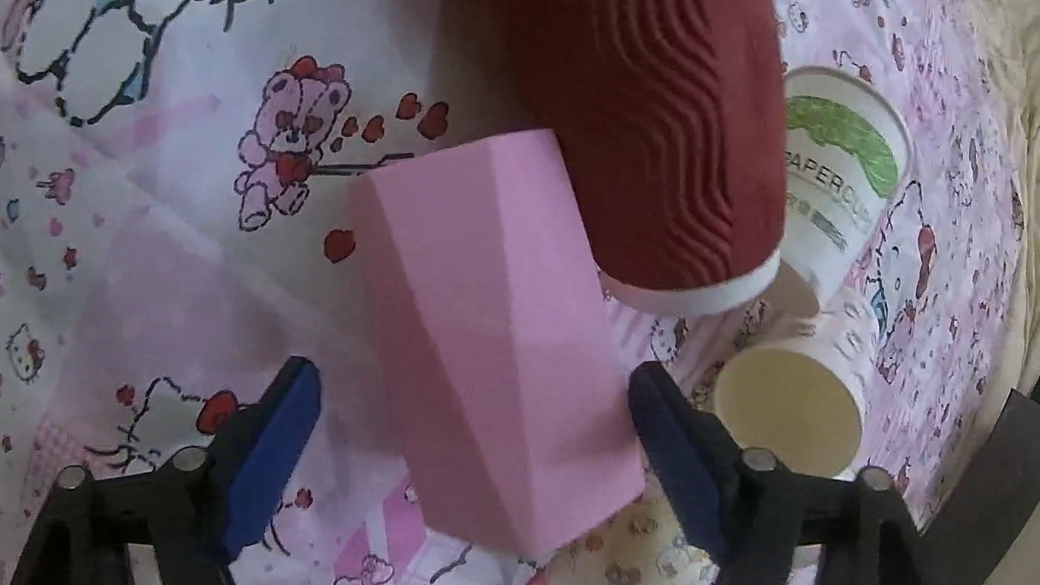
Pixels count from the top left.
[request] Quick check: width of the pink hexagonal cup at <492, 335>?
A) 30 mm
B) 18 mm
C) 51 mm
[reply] C)
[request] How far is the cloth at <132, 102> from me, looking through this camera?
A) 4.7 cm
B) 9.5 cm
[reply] B)
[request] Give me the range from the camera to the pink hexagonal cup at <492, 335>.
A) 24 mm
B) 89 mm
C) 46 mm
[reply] B)
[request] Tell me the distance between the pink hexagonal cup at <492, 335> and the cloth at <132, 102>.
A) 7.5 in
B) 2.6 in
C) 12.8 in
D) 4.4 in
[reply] D)
